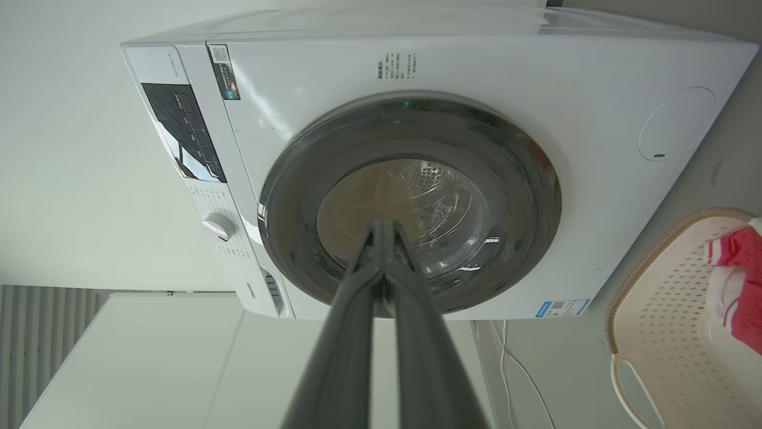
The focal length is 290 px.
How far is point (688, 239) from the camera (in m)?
0.359
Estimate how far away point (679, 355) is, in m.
0.436
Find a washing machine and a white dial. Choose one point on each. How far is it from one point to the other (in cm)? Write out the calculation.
Washing machine: at (496, 124), depth: about 36.1 cm
White dial: at (215, 222), depth: about 52.1 cm
Offset in the image plane: about 45.3 cm
Depth offset = 52.1 - 36.1 = 16.0 cm
Distance = sqrt(offset in the image plane^2 + depth offset^2) = sqrt(45.3^2 + 16.0^2) = 48.0 cm
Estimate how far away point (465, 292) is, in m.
0.609
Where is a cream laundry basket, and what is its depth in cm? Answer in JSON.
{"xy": [665, 341], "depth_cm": 45.0}
